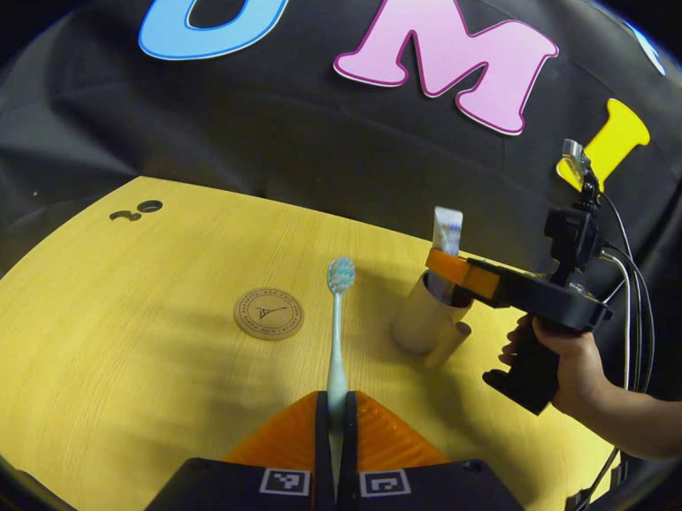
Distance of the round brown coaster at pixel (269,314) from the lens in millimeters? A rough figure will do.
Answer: From the look of it, the round brown coaster at pixel (269,314) is 342 mm from the camera.
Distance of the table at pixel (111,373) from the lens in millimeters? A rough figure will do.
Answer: From the look of it, the table at pixel (111,373) is 198 mm from the camera.
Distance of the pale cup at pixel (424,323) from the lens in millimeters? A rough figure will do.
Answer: From the look of it, the pale cup at pixel (424,323) is 316 mm from the camera.
